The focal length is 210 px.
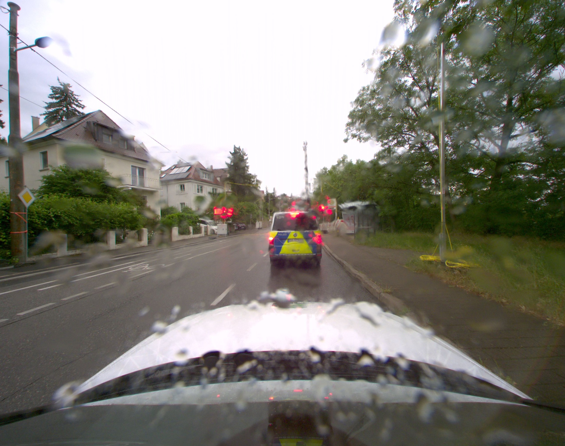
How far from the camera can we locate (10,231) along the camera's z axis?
773 cm

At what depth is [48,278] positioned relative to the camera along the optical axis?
6.05 metres

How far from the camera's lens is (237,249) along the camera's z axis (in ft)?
40.7

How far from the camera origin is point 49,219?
8969 mm

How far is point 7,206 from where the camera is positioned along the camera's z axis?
772 cm

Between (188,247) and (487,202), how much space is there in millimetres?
16731

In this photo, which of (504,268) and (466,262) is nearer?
(504,268)

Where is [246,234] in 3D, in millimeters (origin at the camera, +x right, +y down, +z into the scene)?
(-5050, 1606, 26470)

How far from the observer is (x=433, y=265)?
5120 mm

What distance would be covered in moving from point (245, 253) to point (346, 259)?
5.22 metres

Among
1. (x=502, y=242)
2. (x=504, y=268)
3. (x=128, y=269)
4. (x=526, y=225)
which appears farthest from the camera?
(x=526, y=225)

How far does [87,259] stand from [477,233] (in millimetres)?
18533

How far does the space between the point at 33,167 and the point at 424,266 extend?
28081 millimetres

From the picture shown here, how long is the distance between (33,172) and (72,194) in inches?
359

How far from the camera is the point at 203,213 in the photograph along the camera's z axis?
29.4 metres

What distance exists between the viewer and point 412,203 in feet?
62.9

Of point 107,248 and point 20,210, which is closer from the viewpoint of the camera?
point 20,210

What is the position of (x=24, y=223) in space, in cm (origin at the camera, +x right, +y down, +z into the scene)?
(-970, 7, 782)

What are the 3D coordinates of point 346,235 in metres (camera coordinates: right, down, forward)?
(5.56, 1.23, 19.64)

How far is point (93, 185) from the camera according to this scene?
1394cm

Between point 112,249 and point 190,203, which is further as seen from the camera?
point 190,203

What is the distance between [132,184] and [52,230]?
43.2ft

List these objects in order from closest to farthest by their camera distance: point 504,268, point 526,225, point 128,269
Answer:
point 504,268
point 128,269
point 526,225
